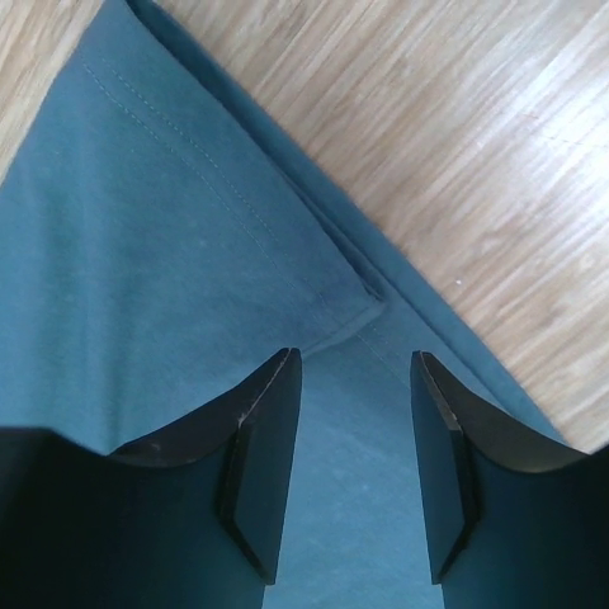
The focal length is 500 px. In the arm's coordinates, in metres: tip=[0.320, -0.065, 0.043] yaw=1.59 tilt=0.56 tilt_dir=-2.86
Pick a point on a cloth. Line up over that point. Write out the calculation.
Cloth: at (161, 244)
Going straight down, the gripper lands at: (368, 326)
Gap right in the picture ≈ -0.074 m
Gap up in the picture ≈ 0.027 m
Picture right, in the arm's axes = (cos(yaw), sin(yaw)) = (cos(1.59), sin(1.59)) = (-0.019, 1.000)
Picture up, in the arm's axes = (-sin(yaw), cos(yaw)) = (-1.000, -0.019)
Move = gap right × picture right + gap up × picture up = -0.074 × (-0.019, 1.000) + 0.027 × (-1.000, -0.019) = (-0.026, -0.075) m
Goal = tip + move = (0.320, -0.065) + (-0.026, -0.075) = (0.294, -0.140) m
Length of the move = √((-0.026)² + (-0.075)²) = 0.079 m
Lined up to begin with (within 0.02 m)? 0.079 ≥ 0.02, so no
